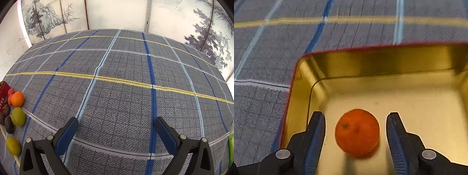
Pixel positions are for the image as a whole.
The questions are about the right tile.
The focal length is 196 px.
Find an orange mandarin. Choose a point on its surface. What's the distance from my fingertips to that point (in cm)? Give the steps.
Where the fingertips would meet: at (354, 116), depth ≈ 13.1 cm
Orange mandarin: at (357, 133), depth ≈ 14.5 cm
Ahead = object depth - fingertip depth = 14.5 - 13.1 = 1.4 cm
Right of the fingertips ≈ 0.3 cm
Down from the fingertips ≈ 1.8 cm
Straight-line distance = √(ahead² + right² + down²) = √(1.4² + 0.3² + 1.8²) = 2.3 cm
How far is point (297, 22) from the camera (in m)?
0.273
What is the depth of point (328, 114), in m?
0.187
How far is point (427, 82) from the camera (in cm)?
18.9
